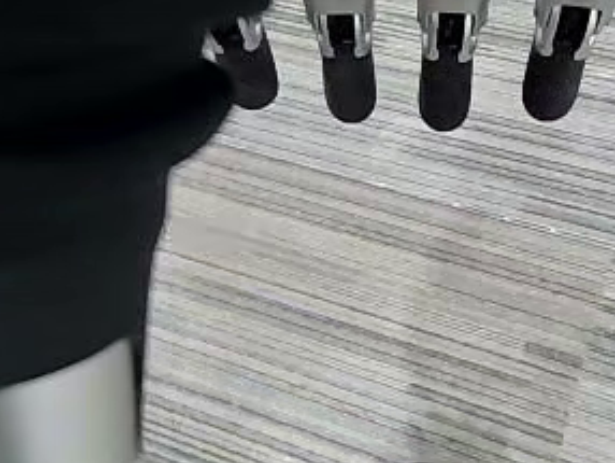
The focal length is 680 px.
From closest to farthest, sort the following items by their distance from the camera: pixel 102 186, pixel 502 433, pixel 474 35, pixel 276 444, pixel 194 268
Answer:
pixel 102 186 < pixel 474 35 < pixel 502 433 < pixel 276 444 < pixel 194 268

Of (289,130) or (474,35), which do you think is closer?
(474,35)

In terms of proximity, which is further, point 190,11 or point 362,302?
point 362,302

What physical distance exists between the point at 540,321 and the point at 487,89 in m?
0.25

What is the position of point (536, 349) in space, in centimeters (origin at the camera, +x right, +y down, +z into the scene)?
(20.9, 10.9, 59.5)

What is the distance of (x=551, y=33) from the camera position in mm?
154

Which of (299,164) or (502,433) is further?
(299,164)

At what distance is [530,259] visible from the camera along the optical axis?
622 mm

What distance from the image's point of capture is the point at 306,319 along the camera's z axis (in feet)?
2.21

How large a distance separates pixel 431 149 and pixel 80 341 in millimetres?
645

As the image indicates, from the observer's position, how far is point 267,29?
797mm

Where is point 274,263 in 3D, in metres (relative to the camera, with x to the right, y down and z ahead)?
(-0.033, 0.033, 0.701)

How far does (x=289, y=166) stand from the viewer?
73.2 centimetres

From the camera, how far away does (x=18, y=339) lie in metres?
0.06

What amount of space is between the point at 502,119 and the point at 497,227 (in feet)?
0.38

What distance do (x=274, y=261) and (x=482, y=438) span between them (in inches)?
10.64

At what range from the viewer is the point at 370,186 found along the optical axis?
0.70 meters

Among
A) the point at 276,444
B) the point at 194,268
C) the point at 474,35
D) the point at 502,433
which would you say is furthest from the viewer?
the point at 194,268

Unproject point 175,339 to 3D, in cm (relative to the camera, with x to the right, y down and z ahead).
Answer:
(-13.1, 10.9, 70.9)

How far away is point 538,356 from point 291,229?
0.915 feet

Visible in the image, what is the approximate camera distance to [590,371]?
0.57m

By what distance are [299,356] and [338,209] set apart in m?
0.15

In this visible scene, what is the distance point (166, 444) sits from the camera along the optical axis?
0.68 meters
